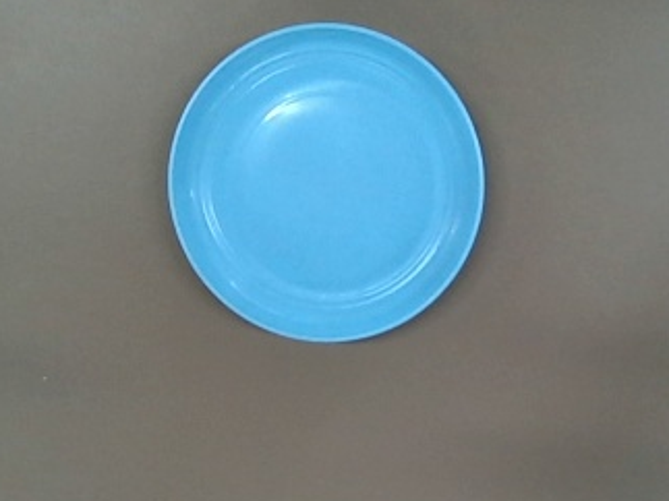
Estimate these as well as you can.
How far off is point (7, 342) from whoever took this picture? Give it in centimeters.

It's about 56.6 cm away.

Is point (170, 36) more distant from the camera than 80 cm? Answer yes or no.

no

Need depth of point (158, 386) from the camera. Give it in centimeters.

Point (158, 386) sits about 56.2 cm away.

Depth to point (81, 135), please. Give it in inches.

Maybe 21.3 in.

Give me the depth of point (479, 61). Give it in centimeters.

Somewhere near 51.5 cm.

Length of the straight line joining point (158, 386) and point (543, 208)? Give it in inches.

It comes to 11.4 in.

